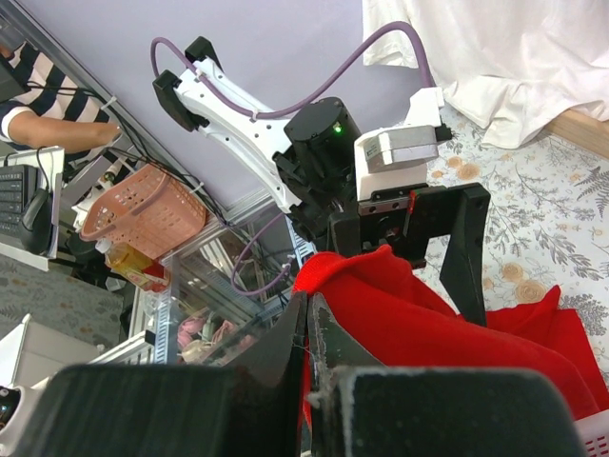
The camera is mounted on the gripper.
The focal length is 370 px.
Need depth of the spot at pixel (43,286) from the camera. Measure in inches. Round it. Approx. 87 in.
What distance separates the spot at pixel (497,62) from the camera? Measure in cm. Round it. Approx. 70 cm.
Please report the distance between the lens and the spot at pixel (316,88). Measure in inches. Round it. Approx. 32 in.
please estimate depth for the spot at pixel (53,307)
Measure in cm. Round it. Approx. 219 cm.
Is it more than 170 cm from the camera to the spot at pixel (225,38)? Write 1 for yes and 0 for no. 0
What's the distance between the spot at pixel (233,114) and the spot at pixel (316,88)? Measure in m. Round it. Approx. 0.42 m.
